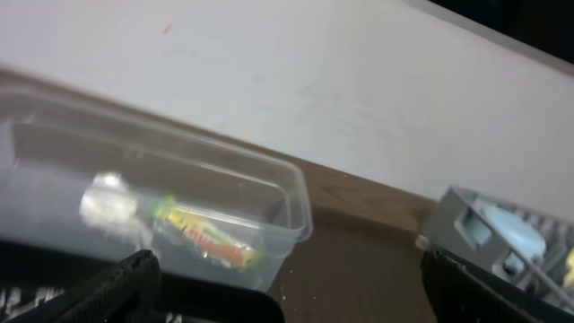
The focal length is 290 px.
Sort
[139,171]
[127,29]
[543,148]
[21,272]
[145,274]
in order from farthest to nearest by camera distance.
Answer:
[543,148] → [127,29] → [139,171] → [21,272] → [145,274]

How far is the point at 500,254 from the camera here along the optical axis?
15.70 inches

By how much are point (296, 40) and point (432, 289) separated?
526mm

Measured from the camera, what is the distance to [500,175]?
2.259ft

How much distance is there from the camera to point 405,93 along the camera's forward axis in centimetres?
59.3

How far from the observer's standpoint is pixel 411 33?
0.54 m

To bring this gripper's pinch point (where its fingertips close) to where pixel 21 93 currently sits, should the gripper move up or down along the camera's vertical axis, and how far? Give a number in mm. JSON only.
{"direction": "up", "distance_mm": 103}

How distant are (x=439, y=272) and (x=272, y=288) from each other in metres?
0.26

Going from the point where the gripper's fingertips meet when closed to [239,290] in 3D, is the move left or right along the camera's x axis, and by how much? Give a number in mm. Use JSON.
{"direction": "left", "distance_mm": 44}

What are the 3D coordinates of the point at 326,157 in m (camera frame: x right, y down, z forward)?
(0.081, -0.011, 0.649)

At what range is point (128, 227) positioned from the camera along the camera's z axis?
28.8 centimetres

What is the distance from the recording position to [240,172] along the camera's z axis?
1.160ft

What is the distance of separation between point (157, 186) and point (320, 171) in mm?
350

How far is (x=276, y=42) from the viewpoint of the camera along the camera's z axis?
0.54 m

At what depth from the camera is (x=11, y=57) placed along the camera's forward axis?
1.754ft

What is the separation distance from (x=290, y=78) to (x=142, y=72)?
284 mm

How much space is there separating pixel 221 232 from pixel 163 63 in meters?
0.43

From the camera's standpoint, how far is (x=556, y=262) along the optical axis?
1.600ft

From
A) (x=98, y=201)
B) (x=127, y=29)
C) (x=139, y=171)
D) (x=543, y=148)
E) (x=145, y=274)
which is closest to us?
(x=145, y=274)

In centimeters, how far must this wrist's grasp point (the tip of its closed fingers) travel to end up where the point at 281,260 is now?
18.2

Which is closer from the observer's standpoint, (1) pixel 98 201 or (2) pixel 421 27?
(1) pixel 98 201

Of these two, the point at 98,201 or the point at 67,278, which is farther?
the point at 98,201

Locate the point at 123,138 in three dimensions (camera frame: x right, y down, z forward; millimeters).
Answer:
(-189, -27, 329)

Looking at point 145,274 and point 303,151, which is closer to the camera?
point 145,274

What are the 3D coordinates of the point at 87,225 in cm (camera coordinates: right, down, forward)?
(-19.6, 6.1, 28.0)

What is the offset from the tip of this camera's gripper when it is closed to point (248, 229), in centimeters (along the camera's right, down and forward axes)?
(-3.2, 2.1, 14.1)

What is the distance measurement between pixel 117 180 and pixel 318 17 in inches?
16.87
